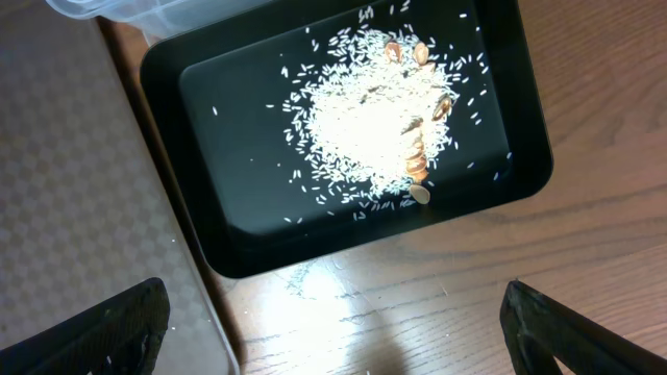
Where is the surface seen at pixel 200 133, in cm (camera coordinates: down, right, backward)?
(-4.5, -11.1, -28.9)

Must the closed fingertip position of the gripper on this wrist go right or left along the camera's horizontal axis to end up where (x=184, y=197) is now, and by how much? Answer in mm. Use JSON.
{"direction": "left", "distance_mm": 112}

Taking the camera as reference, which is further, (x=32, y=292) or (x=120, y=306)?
(x=32, y=292)

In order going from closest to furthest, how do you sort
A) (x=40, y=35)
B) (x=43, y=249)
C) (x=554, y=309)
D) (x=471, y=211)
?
(x=554, y=309) < (x=471, y=211) < (x=40, y=35) < (x=43, y=249)

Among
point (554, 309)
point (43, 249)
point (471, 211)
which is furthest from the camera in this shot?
point (43, 249)

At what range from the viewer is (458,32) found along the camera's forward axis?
0.27 metres

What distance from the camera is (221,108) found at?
28.6cm

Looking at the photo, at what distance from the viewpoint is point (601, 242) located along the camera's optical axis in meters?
0.29

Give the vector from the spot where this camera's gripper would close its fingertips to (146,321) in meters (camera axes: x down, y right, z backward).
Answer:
(0.000, -0.047, 0.010)

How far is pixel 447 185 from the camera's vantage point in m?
0.29

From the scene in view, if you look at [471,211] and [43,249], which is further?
[43,249]

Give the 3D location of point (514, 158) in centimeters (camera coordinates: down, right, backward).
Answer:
(-2.3, 15.4, -28.1)

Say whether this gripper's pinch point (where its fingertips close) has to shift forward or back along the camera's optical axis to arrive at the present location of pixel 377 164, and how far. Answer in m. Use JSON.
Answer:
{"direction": "forward", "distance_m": 0.191}

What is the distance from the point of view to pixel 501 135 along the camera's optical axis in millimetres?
281

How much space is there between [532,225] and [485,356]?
12.9 cm

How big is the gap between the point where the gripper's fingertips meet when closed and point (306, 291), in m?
0.22

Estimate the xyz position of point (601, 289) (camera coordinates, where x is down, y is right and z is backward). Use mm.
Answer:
(92, 241, -297)

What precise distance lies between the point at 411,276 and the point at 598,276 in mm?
165

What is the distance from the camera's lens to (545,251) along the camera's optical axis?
11.59 inches

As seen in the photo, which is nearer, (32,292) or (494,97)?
(494,97)

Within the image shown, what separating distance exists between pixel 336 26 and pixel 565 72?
19.0 centimetres

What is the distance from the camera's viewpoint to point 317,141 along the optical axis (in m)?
0.29

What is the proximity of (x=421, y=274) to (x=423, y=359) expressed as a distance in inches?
3.32

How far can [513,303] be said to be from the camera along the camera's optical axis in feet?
0.29

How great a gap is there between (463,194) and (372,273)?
4.13 inches

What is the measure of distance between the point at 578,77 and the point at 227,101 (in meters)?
0.29

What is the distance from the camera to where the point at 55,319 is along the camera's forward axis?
0.32 metres
